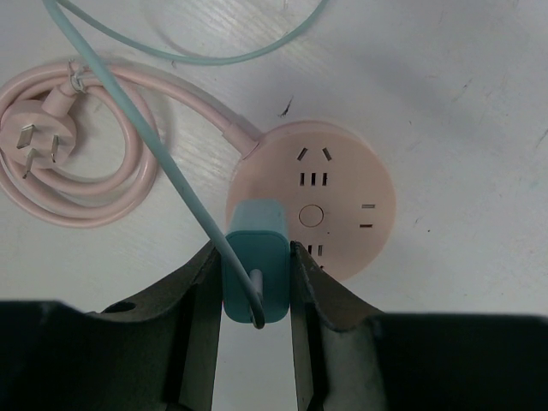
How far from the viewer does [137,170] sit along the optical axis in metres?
0.212

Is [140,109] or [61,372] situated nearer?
[61,372]

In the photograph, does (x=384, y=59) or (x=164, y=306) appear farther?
(x=384, y=59)

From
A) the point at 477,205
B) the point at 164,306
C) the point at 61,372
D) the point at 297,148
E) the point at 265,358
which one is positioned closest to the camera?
the point at 61,372

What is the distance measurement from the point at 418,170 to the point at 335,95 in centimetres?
7.4

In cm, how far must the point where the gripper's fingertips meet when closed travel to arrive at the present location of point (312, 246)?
6.2

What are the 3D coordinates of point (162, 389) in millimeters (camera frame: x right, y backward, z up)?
(-23, -68, -37)

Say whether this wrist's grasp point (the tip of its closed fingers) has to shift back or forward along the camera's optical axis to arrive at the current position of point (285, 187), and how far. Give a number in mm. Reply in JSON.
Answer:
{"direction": "forward", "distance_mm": 40}

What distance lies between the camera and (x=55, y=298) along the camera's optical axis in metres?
0.244

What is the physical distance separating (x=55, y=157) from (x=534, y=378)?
0.224 m

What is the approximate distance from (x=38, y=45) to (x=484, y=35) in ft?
0.823

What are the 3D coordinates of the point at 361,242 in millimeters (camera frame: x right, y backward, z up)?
(54, -203, -21)

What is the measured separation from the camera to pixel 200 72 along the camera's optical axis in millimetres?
192

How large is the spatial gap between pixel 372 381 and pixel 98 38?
212 mm

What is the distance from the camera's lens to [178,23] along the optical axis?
18.3 centimetres

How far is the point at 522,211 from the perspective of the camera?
9.07 inches

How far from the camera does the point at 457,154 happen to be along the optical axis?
0.214m

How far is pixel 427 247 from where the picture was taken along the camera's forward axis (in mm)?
238

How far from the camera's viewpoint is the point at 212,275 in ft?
0.376

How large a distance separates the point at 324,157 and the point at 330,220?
0.038m

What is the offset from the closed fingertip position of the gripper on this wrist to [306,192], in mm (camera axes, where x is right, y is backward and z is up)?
(25, -41, 26)

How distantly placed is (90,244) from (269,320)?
0.517ft

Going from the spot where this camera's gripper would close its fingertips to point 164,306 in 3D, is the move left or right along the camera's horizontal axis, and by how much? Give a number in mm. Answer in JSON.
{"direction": "left", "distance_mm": 19}

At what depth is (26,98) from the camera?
18.7 cm

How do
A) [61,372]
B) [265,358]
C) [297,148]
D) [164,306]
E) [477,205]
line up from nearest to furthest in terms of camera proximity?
[61,372], [164,306], [297,148], [477,205], [265,358]

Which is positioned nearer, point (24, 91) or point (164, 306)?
point (164, 306)

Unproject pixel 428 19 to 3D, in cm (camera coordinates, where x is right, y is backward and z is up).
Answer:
(8.7, -18.5, 10.5)
